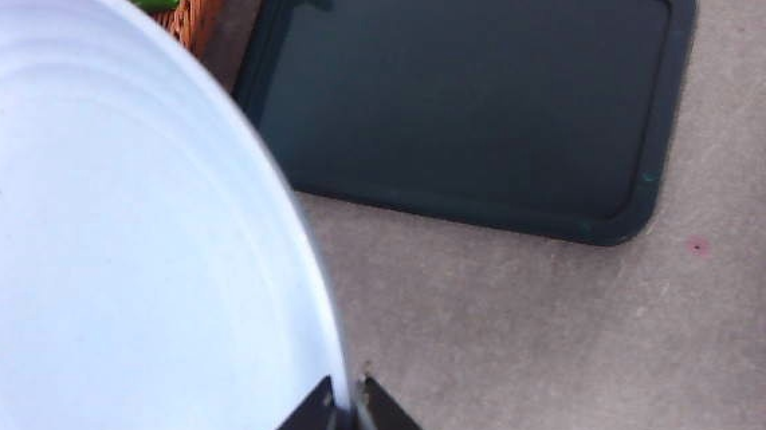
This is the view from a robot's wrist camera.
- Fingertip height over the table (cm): 21.1
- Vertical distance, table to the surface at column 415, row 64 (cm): 0.0
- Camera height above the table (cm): 34.1
